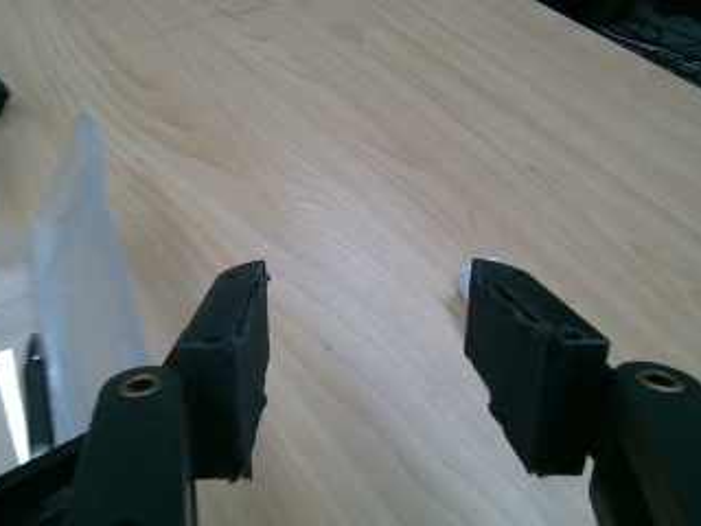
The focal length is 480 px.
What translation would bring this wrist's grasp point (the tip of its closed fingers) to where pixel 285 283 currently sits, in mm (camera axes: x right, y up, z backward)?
(-37, -4, -130)

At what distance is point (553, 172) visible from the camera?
306 millimetres

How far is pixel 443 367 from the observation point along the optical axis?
0.224m

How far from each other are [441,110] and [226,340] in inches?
11.77

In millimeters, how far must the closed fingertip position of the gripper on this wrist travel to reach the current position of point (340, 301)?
128

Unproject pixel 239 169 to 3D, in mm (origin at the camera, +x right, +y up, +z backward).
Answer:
(-67, 56, -285)

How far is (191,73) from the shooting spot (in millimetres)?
336

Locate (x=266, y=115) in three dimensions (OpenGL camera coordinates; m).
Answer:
(-0.057, 0.099, -0.316)

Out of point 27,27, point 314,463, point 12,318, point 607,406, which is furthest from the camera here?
point 27,27

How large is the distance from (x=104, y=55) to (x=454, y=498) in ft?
1.204

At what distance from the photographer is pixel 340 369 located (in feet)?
0.719

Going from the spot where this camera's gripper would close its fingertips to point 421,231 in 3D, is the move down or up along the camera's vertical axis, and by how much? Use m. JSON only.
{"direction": "up", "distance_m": 0.024}

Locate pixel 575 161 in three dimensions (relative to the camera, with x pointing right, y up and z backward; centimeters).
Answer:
(14.5, 6.6, -31.5)

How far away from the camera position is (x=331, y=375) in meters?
0.217

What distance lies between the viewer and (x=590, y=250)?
27.2cm

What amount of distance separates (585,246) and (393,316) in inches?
4.82

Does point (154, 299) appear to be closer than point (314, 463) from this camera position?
No

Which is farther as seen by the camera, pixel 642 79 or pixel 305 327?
pixel 642 79

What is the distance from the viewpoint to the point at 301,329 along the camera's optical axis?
0.750 feet

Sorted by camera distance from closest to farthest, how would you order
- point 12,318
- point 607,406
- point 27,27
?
point 607,406
point 12,318
point 27,27

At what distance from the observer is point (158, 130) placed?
30.0 centimetres

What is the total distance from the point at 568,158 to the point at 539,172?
0.085ft

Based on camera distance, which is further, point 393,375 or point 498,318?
point 393,375

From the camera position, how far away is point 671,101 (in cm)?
36.1

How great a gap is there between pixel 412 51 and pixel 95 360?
0.312 m

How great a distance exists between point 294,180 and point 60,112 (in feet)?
0.552

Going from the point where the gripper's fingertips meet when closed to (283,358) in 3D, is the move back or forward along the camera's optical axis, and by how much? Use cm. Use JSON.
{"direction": "forward", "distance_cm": 10.7}
